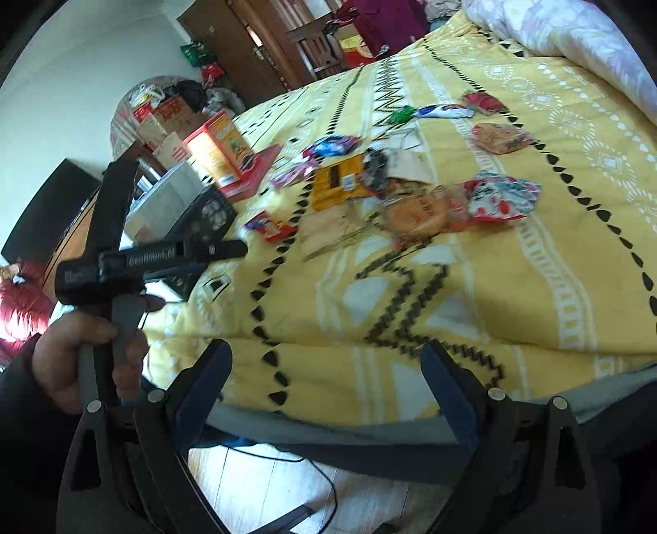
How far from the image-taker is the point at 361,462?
0.14m

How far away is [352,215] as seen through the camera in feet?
0.87

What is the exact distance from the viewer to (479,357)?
0.13 metres

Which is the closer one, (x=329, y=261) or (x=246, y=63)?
(x=329, y=261)

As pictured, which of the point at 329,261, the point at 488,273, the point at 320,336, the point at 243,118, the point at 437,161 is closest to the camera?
the point at 488,273

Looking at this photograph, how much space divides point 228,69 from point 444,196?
2.97m

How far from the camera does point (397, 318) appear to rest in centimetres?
15.9

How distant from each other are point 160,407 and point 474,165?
323 millimetres

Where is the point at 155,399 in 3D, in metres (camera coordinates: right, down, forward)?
(-0.059, 0.043, 0.064)

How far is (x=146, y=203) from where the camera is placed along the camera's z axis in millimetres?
266

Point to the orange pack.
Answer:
(337, 183)

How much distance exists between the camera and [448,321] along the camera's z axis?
14.9 centimetres

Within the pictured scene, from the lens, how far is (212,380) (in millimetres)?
87

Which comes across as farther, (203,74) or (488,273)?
(203,74)

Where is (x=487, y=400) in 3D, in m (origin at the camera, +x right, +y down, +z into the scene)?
(0.054, 0.043, 0.064)

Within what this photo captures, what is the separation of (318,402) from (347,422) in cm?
2.6

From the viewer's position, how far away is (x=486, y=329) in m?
0.13

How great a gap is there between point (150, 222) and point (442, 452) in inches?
15.39

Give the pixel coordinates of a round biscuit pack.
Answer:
(417,214)
